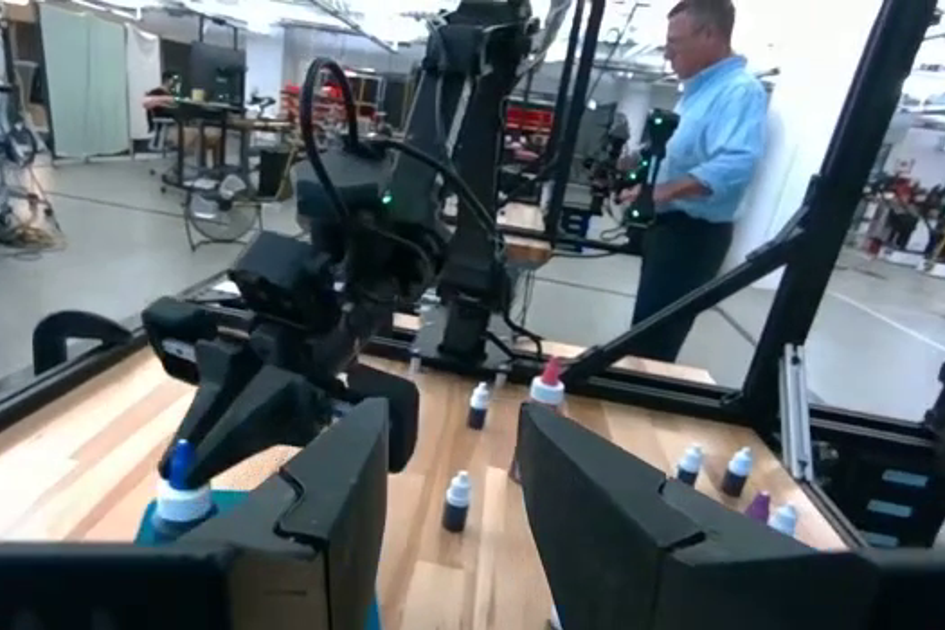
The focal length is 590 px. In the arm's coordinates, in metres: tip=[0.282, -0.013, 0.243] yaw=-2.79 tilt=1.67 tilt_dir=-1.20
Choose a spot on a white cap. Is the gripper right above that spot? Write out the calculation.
White cap: at (461, 483)
Spot straight below the gripper: below the picture
Gap right in the picture ≈ 0.056 m
Gap up in the picture ≈ 0.311 m
Picture right, in the arm's axes = (cos(yaw), sin(yaw)) = (cos(-2.79), sin(-2.79)) = (-0.939, -0.344)
Picture up, in the arm's axes = (-sin(yaw), cos(yaw)) = (0.344, -0.939)
Move = gap right * picture right + gap up * picture up = 0.056 * (-0.939, -0.344) + 0.311 * (0.344, -0.939) = (0.054, -0.311) m
New position = tip + move = (0.282, -0.013) + (0.054, -0.311) = (0.336, -0.324) m
Distance to move = sqrt(0.054^2 + (-0.311)^2) = 0.316 m
Lined up (within 0.02 m)? 0.316 >= 0.02, so no
